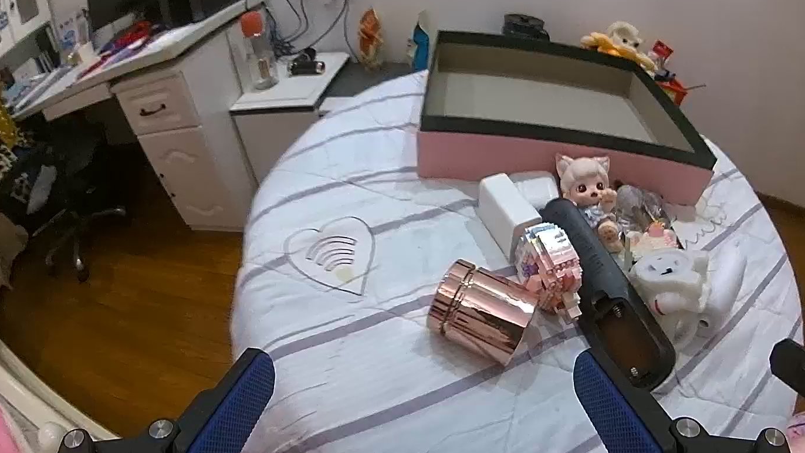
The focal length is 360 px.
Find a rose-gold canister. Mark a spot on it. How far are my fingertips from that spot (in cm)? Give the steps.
Where the fingertips would meet: at (419, 340), depth ~ 13.1 cm
Rose-gold canister: at (480, 310), depth ~ 18.5 cm
Ahead = object depth - fingertip depth = 18.5 - 13.1 = 5.4 cm
Right of the fingertips ~ 3.1 cm
Down from the fingertips ~ -0.2 cm
Straight-line distance = sqrt(ahead**2 + right**2 + down**2) = sqrt(5.4**2 + 3.1**2 + (-0.2)**2) = 6.2 cm
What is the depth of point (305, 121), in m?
0.99
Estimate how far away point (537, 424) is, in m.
0.18
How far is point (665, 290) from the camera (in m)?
0.17
